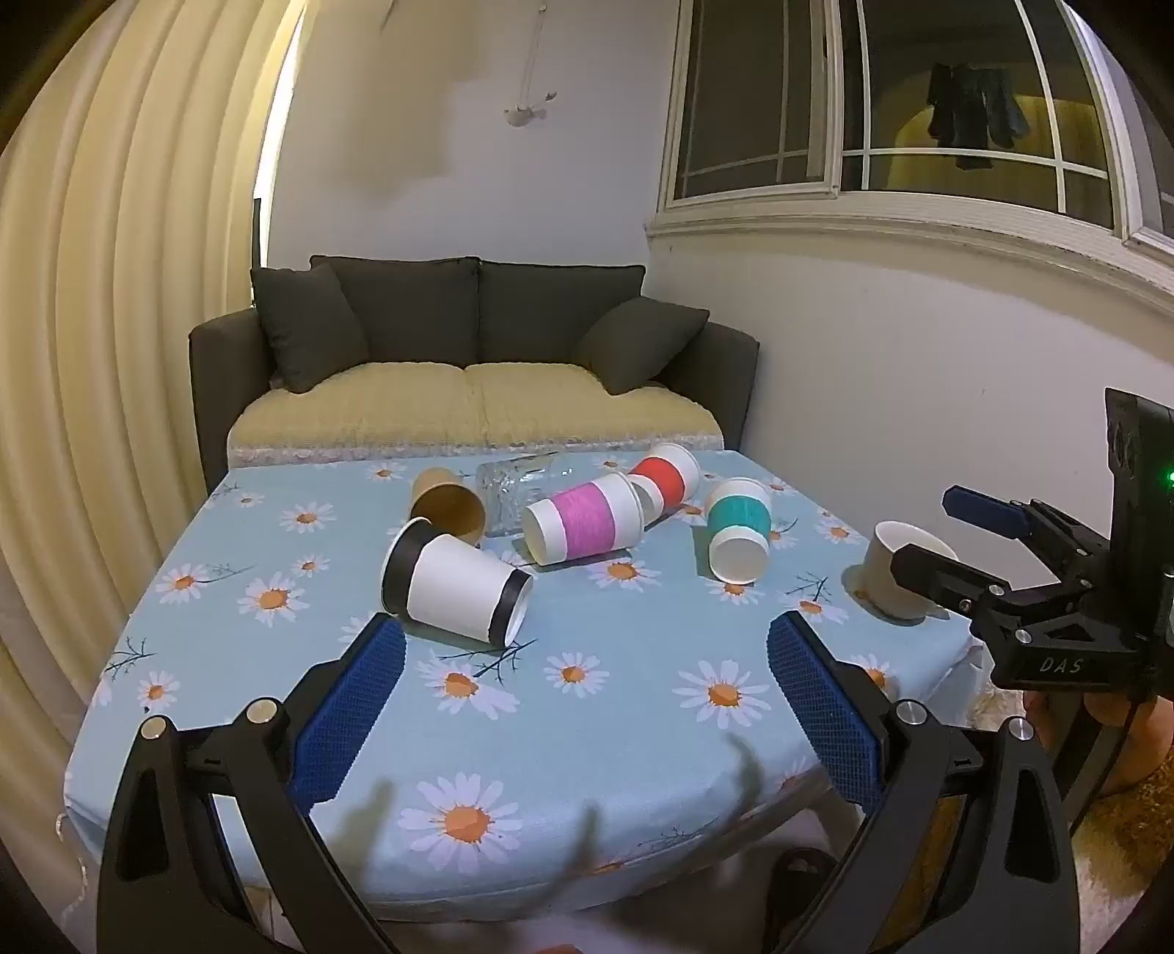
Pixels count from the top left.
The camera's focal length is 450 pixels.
From where this photo was taken, how far away is the teal-banded cup located at (739, 501)? Roughly is fine. 16 inches
From where this photo was taken, how far away is the brown cup located at (442, 498)? Roughly is fine. 16 inches
Edge to edge, how wide is the teal-banded cup located at (739, 501)? Roughly is fine. 2 inches
